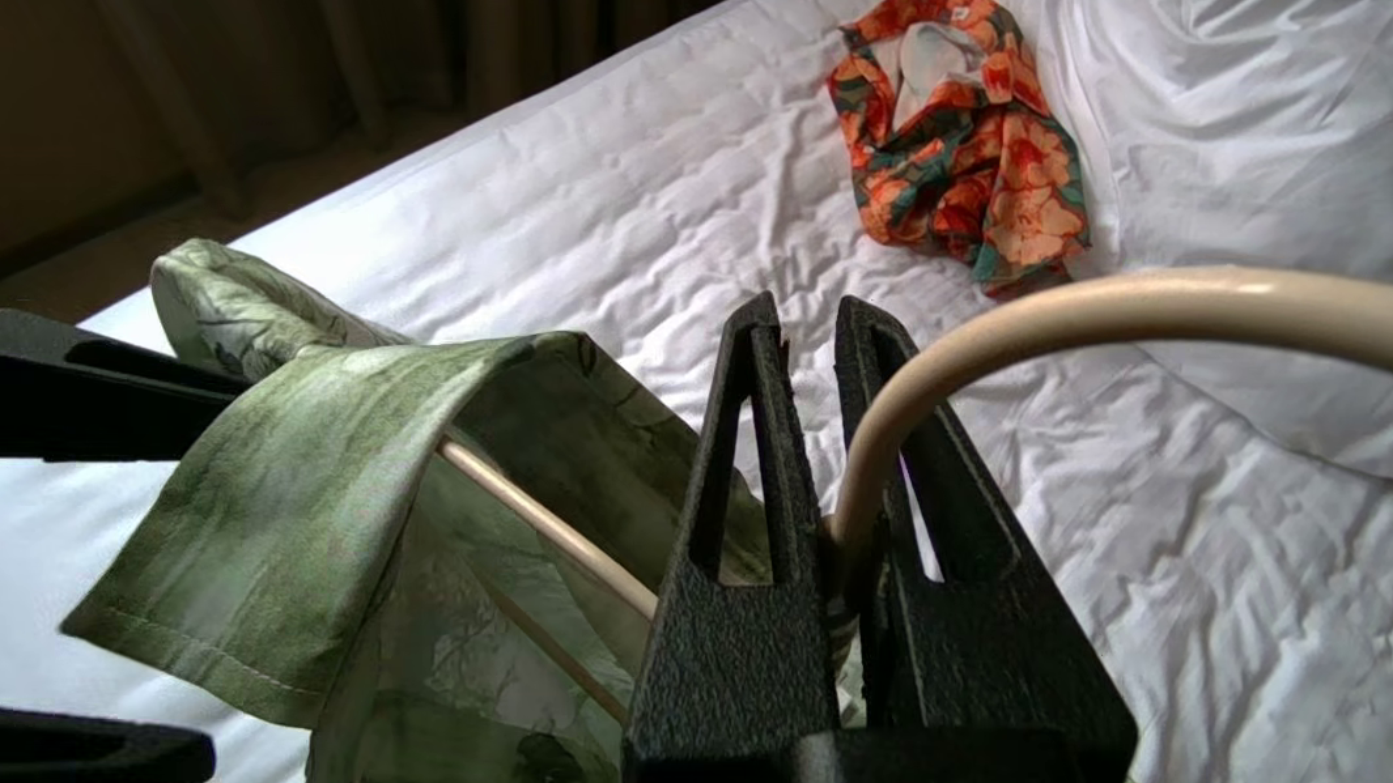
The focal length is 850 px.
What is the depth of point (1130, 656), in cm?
72.3
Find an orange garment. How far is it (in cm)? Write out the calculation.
Location: (963, 144)
Edge pixels: (849, 165), (1051, 113)
Span in the image = √((1051 - 849)² + (165 - 113)²) = 209 px
True span ≈ 22.5 cm
Depth = focal length × true span / span in the image = 850 × 22.5 / 209 = 91.5 cm
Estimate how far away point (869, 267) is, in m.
0.920
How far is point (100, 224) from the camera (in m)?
1.579
